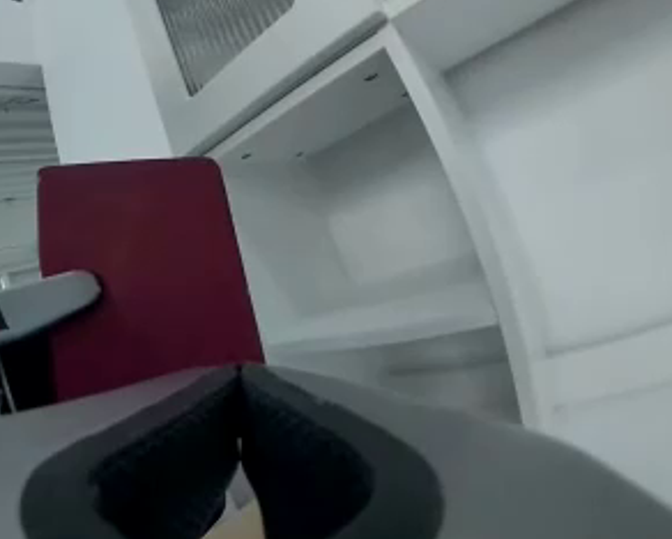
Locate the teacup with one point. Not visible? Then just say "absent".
absent
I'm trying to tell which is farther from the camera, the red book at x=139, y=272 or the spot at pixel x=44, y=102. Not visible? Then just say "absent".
spot at pixel x=44, y=102
